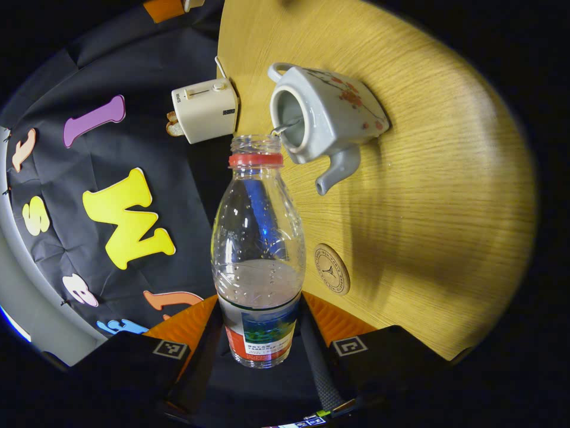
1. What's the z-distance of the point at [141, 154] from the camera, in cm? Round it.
Roughly 44 cm
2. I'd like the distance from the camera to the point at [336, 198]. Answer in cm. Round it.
Roughly 21 cm
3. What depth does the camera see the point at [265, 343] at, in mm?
Roughly 99 mm
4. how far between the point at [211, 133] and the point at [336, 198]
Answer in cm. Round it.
Roughly 36 cm
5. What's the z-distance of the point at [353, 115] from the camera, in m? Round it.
Roughly 0.09 m
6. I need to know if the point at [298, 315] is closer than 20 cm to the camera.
Yep
